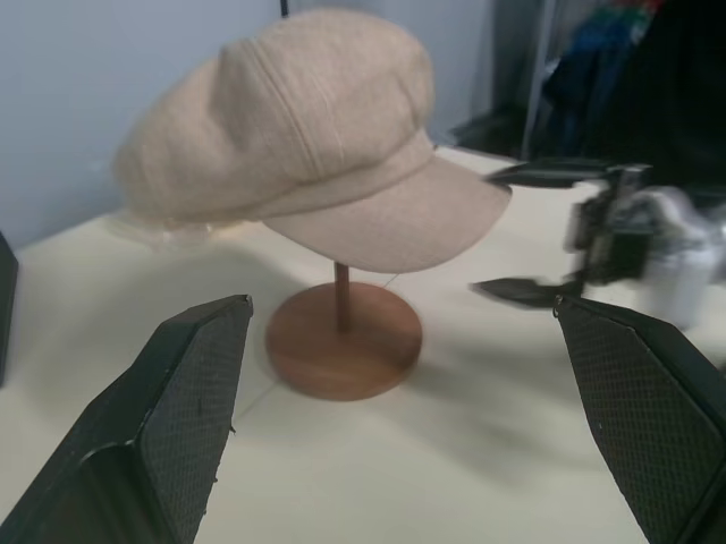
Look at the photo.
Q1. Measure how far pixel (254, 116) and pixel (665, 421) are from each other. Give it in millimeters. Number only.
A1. 221

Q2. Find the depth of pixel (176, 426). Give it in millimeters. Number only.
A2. 64

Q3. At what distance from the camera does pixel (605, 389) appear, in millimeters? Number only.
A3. 82

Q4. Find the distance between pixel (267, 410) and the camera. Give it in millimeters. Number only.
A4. 360

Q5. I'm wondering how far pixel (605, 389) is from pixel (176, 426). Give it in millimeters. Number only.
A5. 74

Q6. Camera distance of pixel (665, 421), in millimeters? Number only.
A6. 67

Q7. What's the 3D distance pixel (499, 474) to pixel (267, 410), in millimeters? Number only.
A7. 182

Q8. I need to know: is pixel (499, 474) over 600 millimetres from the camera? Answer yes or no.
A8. No

